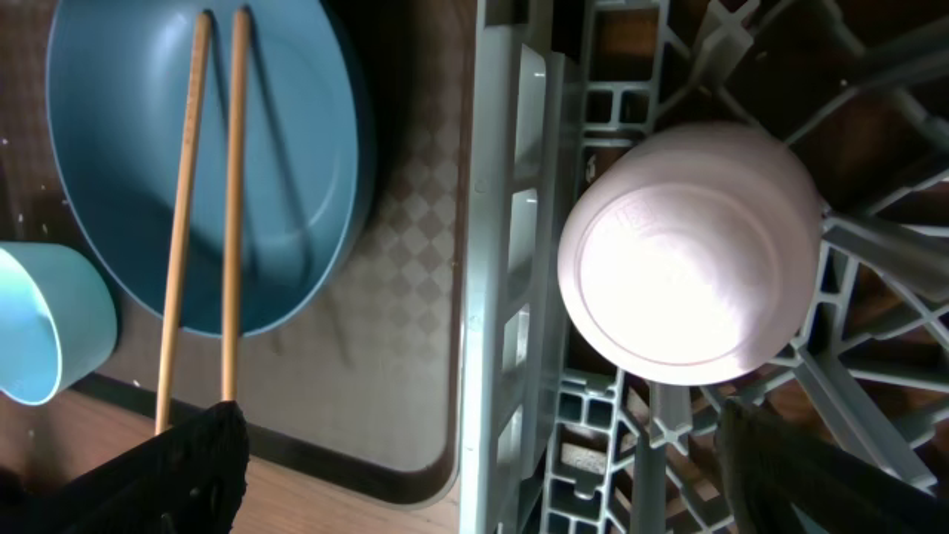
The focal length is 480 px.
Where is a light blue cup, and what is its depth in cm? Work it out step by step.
Pixel: (57, 310)
Edge pixels: (58, 245), (58, 390)
Span in the image = 390 - 245 = 145 px
Physical span: about 10.1 cm
Distance = focal length * physical span / span in the image = 480 * 10.1 / 145 = 33.4 cm
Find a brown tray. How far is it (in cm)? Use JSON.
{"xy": [347, 383], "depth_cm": 28.8}
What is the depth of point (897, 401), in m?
0.18
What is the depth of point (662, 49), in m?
0.18
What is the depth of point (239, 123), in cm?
25.7
